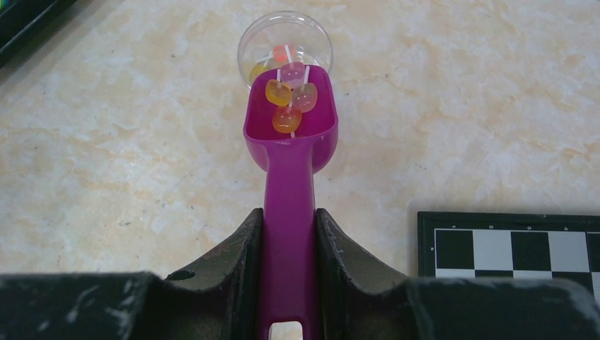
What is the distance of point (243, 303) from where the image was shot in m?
0.07

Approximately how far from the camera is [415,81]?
1.057 feet

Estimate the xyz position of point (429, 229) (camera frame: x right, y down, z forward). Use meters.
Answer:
(0.119, 0.053, 0.281)

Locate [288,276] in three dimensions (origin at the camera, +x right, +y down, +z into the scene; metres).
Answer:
(-0.004, 0.036, 0.106)

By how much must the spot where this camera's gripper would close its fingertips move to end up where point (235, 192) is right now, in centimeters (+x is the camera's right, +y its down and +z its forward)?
(-6.0, -0.1, 15.4)

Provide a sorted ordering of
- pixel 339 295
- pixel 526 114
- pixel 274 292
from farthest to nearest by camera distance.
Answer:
pixel 526 114 > pixel 274 292 > pixel 339 295

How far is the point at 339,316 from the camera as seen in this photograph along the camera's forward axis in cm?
6.8

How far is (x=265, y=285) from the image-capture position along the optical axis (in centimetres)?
10.4

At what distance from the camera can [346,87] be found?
0.32m

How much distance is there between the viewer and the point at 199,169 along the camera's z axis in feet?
1.00

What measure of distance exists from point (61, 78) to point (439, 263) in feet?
1.37

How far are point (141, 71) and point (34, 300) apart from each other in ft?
1.11

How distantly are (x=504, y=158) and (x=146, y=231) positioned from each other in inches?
14.48

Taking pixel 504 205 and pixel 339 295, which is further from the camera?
pixel 504 205

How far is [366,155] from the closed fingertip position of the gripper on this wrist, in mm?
180

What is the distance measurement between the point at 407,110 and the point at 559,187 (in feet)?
0.57

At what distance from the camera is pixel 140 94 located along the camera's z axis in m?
0.31

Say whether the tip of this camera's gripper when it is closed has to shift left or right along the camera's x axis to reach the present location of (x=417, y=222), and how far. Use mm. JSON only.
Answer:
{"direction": "right", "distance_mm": 113}

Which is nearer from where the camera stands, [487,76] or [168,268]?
[168,268]

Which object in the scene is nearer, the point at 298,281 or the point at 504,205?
the point at 298,281

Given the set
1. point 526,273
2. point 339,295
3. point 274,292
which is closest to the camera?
point 339,295

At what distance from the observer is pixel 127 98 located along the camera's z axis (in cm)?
31.3

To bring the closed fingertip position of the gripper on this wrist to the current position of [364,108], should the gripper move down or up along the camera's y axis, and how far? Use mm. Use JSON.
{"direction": "up", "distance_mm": 87}

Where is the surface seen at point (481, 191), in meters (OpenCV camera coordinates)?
(0.183, 0.020, 0.308)

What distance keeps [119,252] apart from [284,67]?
234mm

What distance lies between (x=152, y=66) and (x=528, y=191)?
40.9cm

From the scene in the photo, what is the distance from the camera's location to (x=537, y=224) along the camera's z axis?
28.3cm
